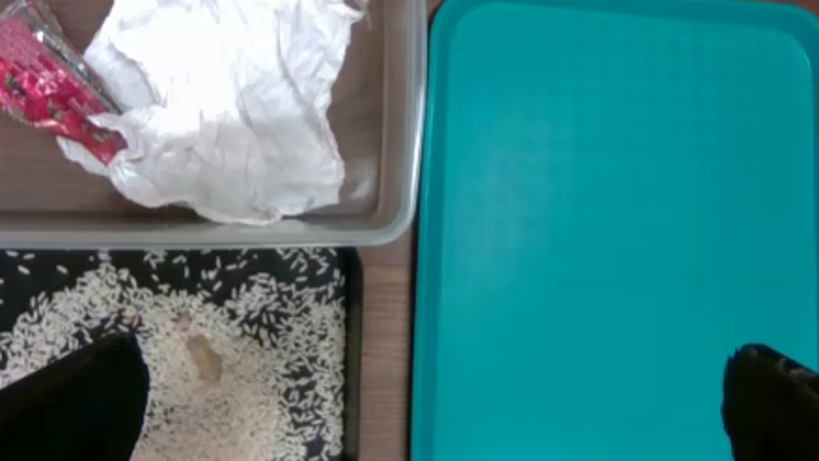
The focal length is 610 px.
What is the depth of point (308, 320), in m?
0.380
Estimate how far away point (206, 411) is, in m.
0.364
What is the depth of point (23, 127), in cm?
36.9
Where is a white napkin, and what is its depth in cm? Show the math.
Position in the image: (215, 55)
Endpoints: (87, 61), (325, 113)
Size in pixels = sqrt((325 - 87)**2 + (113 - 61)**2) = 244 px
Physical size ~ 14.8 cm
Depth = focal length * physical size / size in pixels = 610 * 14.8 / 244 = 37.0 cm
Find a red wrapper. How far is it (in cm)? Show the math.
Position in the image: (15, 56)
Endpoints: (8, 113), (83, 61)
Size in pixels = sqrt((83 - 8)**2 + (113 - 61)**2) = 91 px
Physical size ~ 5.0 cm
Depth = focal length * physical size / size in pixels = 610 * 5.0 / 91 = 33.5 cm
